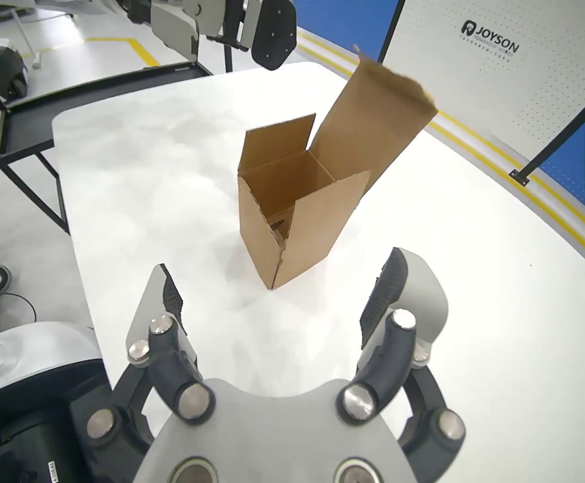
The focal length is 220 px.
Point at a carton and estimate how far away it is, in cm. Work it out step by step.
Location: (374, 130)
Endpoints: (266, 126), (360, 199)
Span in pixels = √((360 - 266)² + (199 - 126)²) = 119 px
True span ≈ 9.4 cm
Distance from the camera = focal length × true span / span in pixels = 220 × 9.4 / 119 = 17.4 cm
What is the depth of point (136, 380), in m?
0.076
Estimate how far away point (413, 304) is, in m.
0.077
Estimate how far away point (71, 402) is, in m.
0.441
